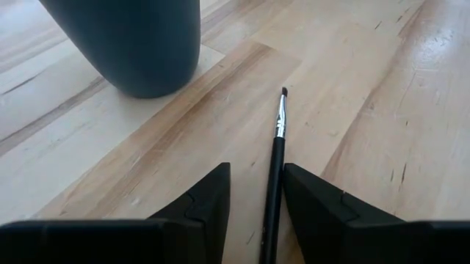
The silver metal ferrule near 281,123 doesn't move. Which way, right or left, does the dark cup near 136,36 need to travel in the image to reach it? Right
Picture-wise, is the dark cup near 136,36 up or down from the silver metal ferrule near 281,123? Up
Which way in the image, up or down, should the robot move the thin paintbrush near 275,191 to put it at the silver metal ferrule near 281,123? Up
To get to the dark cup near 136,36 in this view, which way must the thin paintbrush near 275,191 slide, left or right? Left
